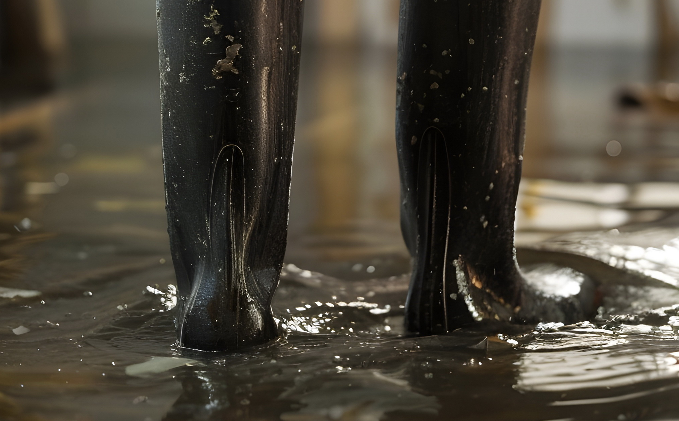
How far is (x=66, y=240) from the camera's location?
46.0 inches

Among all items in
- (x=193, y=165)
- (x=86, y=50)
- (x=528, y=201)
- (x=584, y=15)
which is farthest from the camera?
(x=584, y=15)

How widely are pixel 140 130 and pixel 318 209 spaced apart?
763 millimetres

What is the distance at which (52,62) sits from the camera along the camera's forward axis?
10.8 feet

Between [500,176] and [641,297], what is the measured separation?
0.17m

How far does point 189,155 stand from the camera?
2.55 feet

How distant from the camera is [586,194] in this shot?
1425mm

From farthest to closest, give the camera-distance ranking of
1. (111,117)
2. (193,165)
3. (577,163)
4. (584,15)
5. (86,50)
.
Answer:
1. (584,15)
2. (86,50)
3. (111,117)
4. (577,163)
5. (193,165)

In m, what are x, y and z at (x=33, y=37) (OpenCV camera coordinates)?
(-0.86, -0.49, 3.33)

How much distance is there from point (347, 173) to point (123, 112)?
2.70 feet

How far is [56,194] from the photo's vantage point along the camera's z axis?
56.3 inches

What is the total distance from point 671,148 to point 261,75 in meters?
1.20

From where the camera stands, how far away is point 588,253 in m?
1.07

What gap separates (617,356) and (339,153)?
3.55 feet

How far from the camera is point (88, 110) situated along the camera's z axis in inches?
91.1

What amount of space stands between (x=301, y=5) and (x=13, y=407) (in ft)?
1.05

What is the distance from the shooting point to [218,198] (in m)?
0.78

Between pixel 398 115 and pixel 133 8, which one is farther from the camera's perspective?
pixel 133 8

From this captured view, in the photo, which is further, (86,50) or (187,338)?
(86,50)

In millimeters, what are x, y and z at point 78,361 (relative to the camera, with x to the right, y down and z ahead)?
(-163, 94, 759)

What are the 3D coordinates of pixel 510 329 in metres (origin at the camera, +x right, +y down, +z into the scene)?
(0.12, 0.08, 0.83)

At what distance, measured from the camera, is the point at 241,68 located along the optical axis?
2.51 feet
